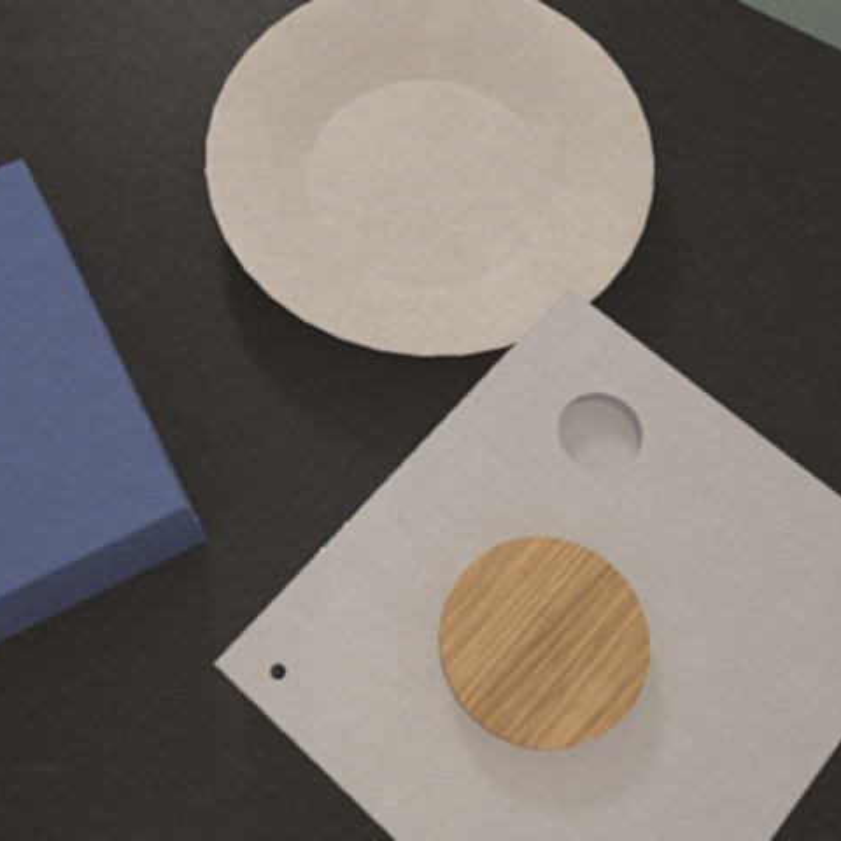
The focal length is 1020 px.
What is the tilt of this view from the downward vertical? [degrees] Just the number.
21

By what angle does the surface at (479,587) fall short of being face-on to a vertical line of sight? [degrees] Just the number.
0

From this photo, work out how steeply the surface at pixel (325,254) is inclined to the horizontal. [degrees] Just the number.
25

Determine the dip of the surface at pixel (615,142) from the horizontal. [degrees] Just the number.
31

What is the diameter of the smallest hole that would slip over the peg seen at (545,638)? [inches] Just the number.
2.1

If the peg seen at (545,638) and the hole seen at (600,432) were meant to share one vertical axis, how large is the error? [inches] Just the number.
2.4

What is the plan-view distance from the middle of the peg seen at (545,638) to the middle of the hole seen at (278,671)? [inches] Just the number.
2.7

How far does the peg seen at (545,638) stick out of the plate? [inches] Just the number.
0.3

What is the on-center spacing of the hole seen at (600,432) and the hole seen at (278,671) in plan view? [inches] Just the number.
4.4

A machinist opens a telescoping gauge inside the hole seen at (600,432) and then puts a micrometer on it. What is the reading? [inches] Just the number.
0.9

